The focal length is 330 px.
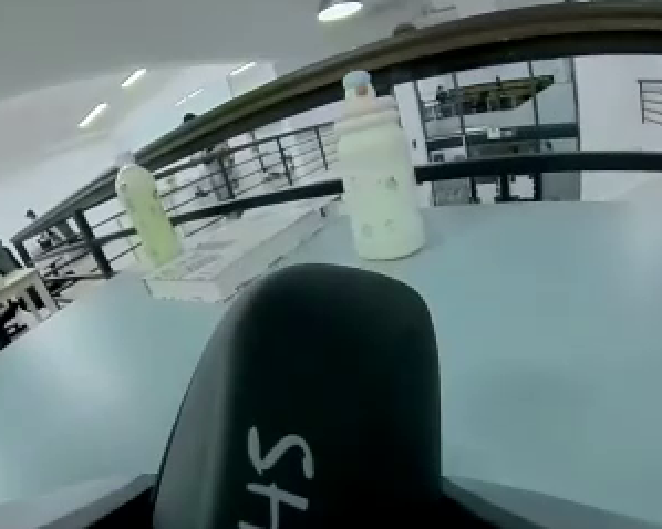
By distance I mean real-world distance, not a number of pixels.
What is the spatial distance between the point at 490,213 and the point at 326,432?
42.3 centimetres

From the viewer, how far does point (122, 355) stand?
32.0 centimetres

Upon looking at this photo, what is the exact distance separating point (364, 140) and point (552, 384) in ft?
0.828

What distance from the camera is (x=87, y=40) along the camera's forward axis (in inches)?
99.51

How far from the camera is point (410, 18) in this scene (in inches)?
229.08

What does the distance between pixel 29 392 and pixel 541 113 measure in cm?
806.3

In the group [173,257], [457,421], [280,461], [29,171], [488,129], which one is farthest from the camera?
[488,129]

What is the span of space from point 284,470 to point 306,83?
0.651 meters

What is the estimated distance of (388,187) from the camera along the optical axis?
33.1 cm

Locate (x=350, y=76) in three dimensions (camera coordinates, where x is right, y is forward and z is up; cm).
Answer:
(2.2, 31.4, 18.3)

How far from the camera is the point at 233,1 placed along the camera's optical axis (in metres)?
3.684

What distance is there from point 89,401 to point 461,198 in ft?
28.316

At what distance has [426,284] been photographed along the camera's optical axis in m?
0.308

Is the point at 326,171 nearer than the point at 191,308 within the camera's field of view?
No

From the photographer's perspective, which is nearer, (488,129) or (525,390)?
(525,390)

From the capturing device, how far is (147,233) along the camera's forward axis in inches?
19.64

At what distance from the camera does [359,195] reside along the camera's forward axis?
1.129ft

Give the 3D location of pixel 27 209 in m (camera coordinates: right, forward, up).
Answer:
(-6.155, 5.327, 1.365)

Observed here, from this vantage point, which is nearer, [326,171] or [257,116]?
[257,116]

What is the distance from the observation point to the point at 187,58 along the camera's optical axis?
12.018ft

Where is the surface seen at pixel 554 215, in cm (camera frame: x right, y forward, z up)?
(27.2, 38.1, 6.4)

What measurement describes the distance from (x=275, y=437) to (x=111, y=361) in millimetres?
327

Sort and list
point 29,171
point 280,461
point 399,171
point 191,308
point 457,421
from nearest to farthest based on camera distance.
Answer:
point 280,461
point 457,421
point 399,171
point 191,308
point 29,171
